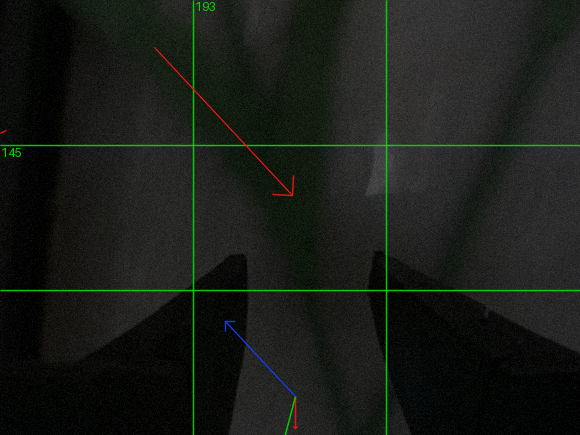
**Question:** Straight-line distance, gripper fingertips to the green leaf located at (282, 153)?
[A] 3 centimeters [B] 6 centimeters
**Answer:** A

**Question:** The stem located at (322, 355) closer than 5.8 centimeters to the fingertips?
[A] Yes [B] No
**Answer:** A

